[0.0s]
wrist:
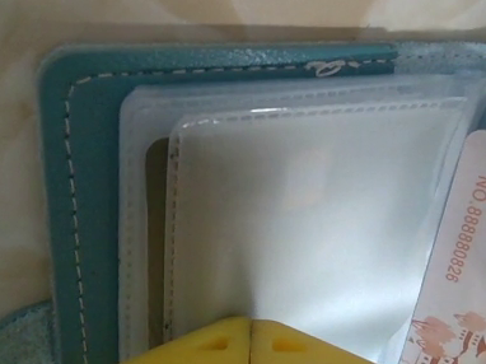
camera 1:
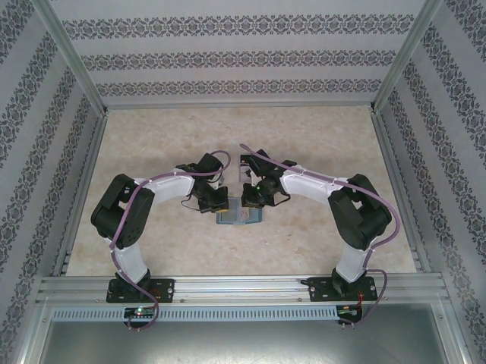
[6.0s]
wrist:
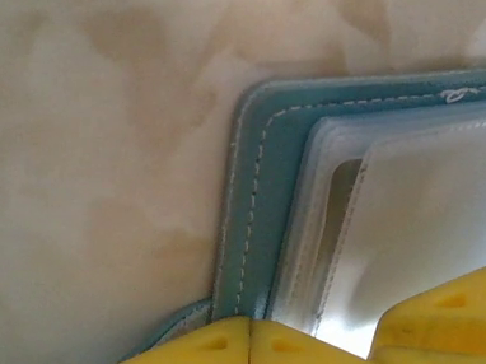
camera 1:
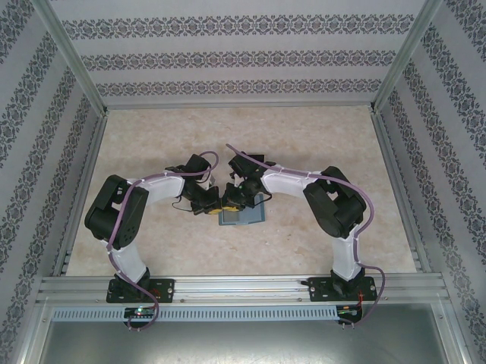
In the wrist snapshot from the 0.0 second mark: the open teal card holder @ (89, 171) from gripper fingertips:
5 centimeters
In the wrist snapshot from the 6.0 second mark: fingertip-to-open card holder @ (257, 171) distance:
4 centimeters
